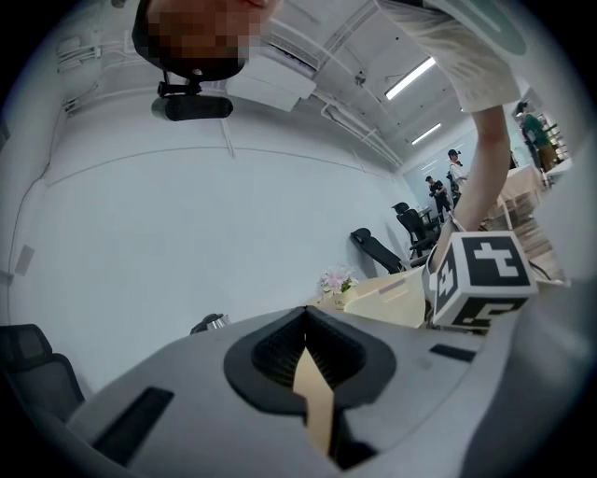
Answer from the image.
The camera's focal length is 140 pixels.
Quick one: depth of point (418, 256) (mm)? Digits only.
1332
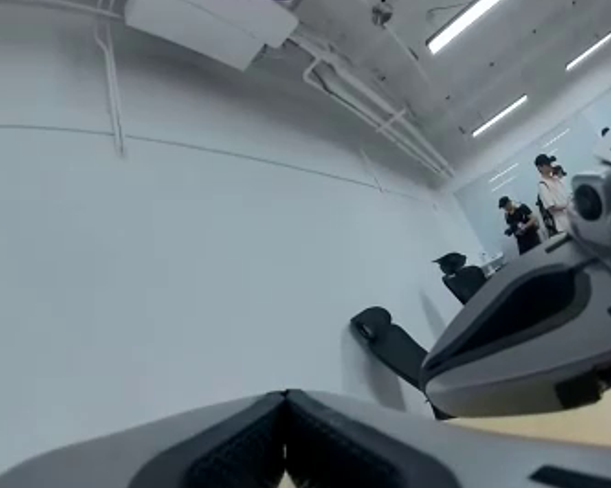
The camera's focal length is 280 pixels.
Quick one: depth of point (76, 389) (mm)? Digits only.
547
